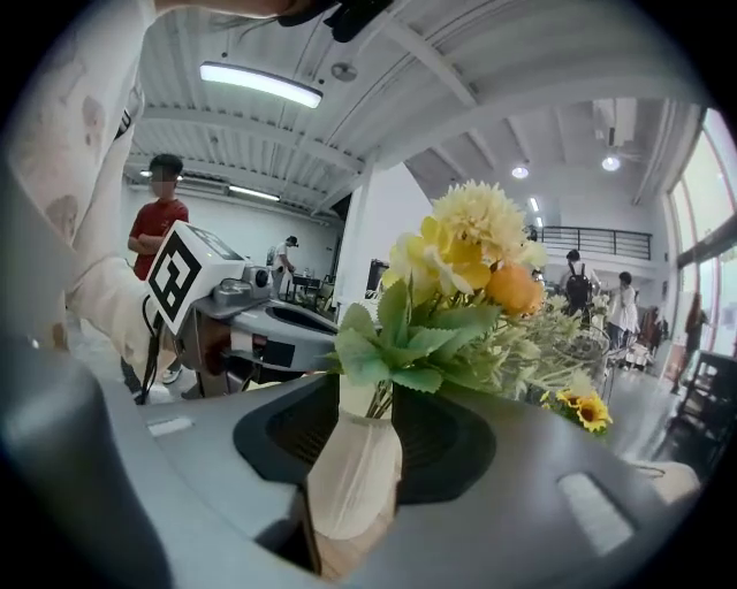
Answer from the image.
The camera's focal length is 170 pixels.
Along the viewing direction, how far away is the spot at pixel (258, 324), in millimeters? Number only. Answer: 115
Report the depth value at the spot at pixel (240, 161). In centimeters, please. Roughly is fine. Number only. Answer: 251
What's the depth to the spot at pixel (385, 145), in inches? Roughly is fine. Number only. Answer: 75
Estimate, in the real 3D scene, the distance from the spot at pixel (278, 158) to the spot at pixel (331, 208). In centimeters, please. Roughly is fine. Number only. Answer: 184
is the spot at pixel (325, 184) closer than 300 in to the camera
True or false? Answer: true
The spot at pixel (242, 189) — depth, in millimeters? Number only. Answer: 3206
